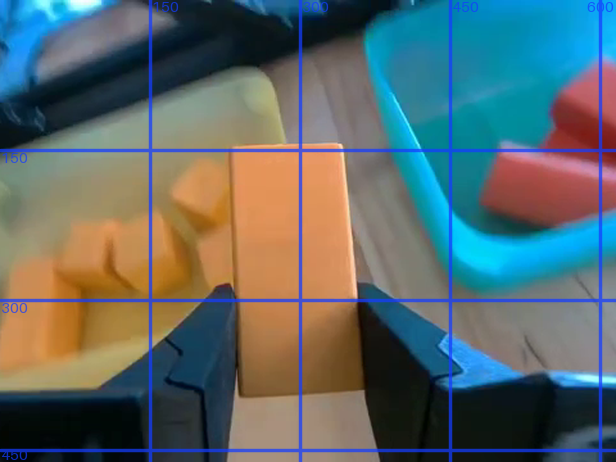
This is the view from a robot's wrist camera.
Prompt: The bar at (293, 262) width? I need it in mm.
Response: 29

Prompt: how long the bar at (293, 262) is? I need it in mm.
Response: 61

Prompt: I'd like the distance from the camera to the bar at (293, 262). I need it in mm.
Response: 100

